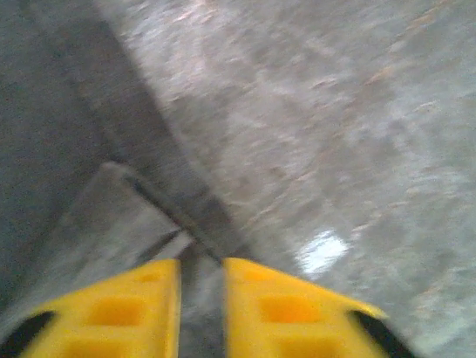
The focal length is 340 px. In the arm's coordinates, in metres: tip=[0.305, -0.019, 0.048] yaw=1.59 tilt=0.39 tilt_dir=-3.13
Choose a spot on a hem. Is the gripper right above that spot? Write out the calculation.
Hem: pixel (171, 192)
Where the gripper would land: (201, 232)
Gap right in the image ~ -0.012 m
Gap up in the image ~ 0.016 m
Image right, in the arm's axes = (cos(yaw), sin(yaw)) = (cos(1.59), sin(1.59)) = (-0.019, 1.000)
Image up, in the arm's axes = (-sin(yaw), cos(yaw)) = (-1.000, -0.019)
Move = gap right * image right + gap up * image up = -0.012 * (-0.019, 1.000) + 0.016 * (-1.000, -0.019) = (-0.016, -0.012) m
Target = tip + move = (0.305, -0.019) + (-0.016, -0.012) = (0.289, -0.031) m
Distance to move = sqrt((-0.016)**2 + (-0.012)**2) = 0.02000 m
Lined up (within 0.02 m)? 0.02000 >= 0.02, so no
